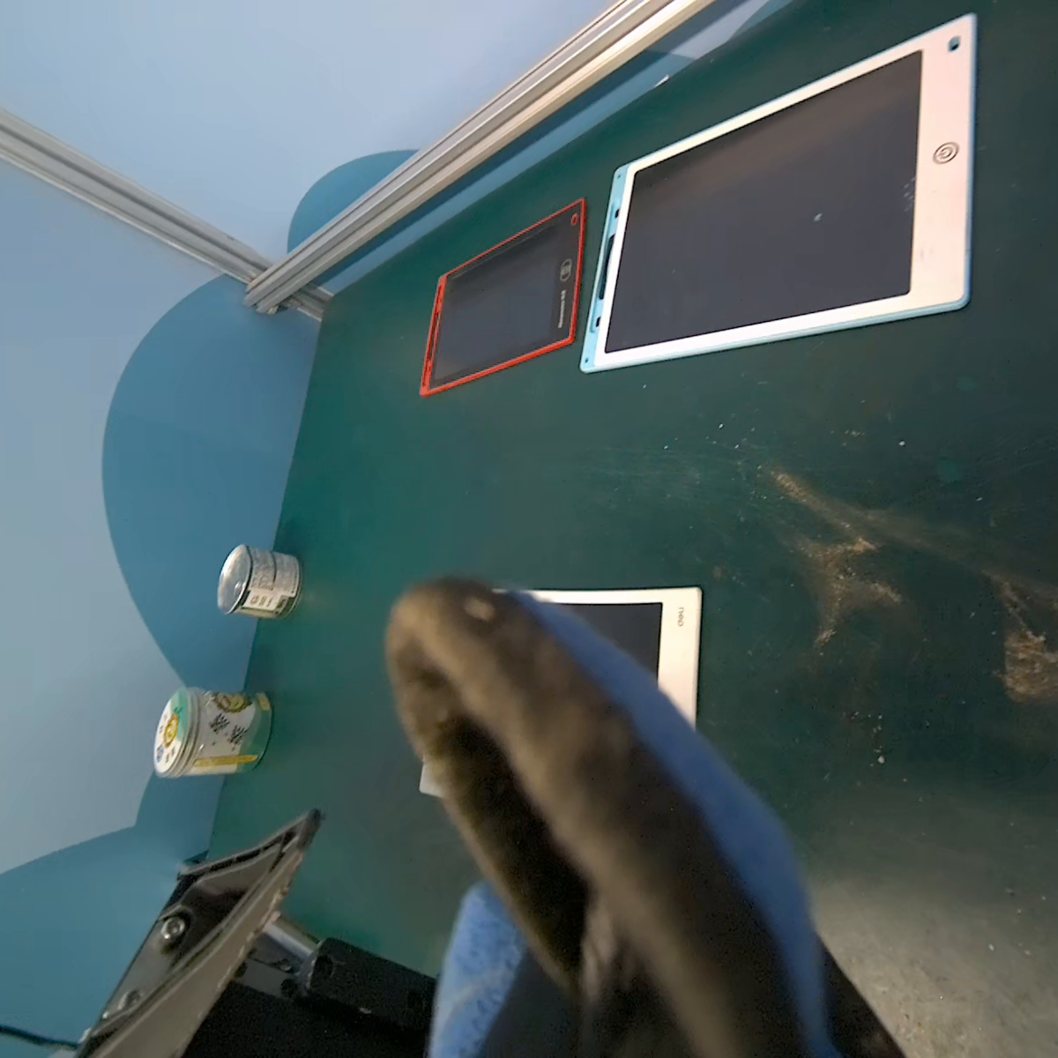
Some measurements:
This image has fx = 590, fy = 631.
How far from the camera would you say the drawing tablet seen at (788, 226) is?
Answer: 16.3 inches
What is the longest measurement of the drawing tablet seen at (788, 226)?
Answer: 11.0 inches
